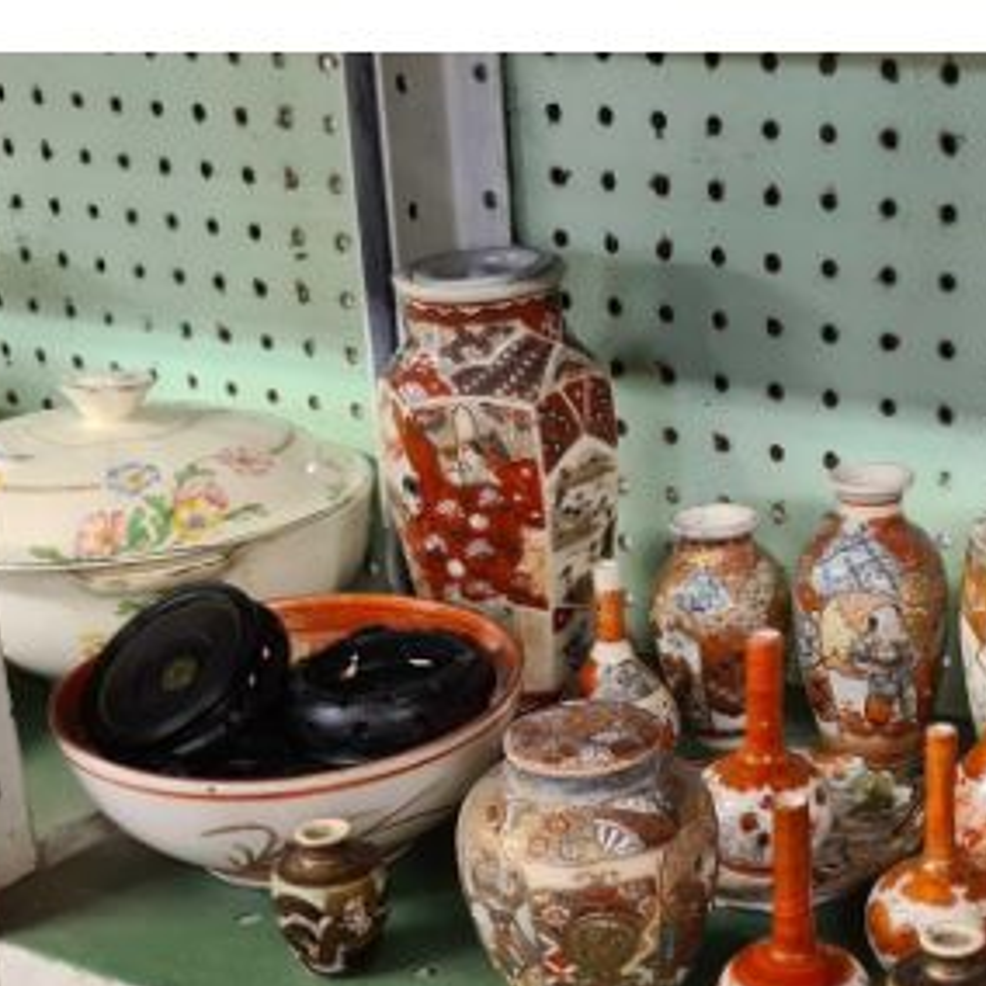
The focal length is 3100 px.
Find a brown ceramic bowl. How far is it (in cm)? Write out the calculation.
Position in the image: (286, 803)
Endpoints: (105, 814), (519, 692)
Size in pixels = √((519 − 105)² + (814 − 692)²) = 432 px
True size ≈ 18.6 cm
Depth = focal length × true size ÷ size in pixels = 3100 × 18.6 ÷ 432 = 133.5 cm
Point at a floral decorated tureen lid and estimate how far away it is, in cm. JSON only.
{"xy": [147, 477], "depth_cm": 147.7}
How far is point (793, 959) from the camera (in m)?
1.22
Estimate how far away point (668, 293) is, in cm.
152.2
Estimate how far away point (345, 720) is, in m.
1.35
